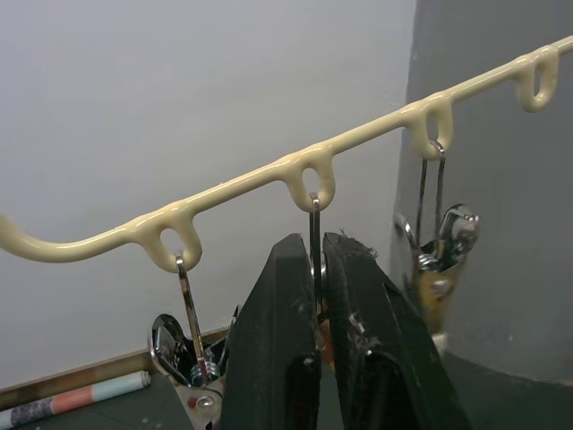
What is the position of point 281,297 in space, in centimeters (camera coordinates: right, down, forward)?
(-0.1, 1.7, 7.0)

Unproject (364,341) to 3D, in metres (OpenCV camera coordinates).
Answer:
(0.014, 0.022, 0.062)

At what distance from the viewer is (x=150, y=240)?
0.333ft

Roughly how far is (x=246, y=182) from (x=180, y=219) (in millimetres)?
22

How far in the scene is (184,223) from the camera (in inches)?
4.09

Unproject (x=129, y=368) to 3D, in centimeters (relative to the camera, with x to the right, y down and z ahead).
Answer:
(-42.4, 41.6, 94.0)

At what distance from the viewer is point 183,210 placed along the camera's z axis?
0.341 ft

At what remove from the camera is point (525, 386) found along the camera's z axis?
0.902 meters

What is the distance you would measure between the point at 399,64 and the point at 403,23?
0.280 feet

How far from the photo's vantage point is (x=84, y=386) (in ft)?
3.018

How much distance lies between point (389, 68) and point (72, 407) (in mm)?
1170

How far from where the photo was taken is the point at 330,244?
3.61 inches

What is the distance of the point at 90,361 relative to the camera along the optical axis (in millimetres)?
895

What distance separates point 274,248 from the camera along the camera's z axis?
0.283 ft

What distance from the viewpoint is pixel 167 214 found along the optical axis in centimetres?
10.3
